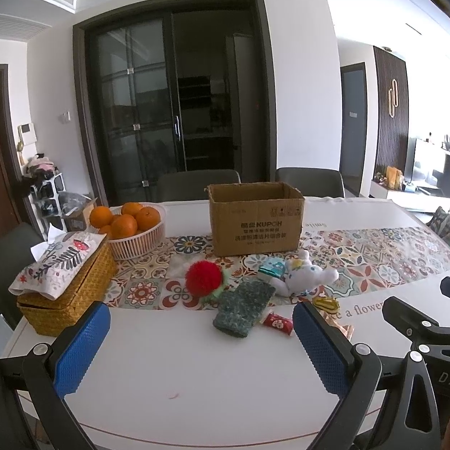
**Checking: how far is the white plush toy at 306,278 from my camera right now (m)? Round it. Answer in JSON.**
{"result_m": 0.41}

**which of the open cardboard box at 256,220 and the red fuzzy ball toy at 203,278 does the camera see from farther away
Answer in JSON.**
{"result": "open cardboard box"}

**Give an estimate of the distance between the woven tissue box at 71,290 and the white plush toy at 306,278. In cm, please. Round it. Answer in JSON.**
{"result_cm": 47}

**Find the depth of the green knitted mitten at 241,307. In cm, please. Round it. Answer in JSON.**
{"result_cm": 40}

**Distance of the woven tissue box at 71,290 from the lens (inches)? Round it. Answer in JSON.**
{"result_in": 15}

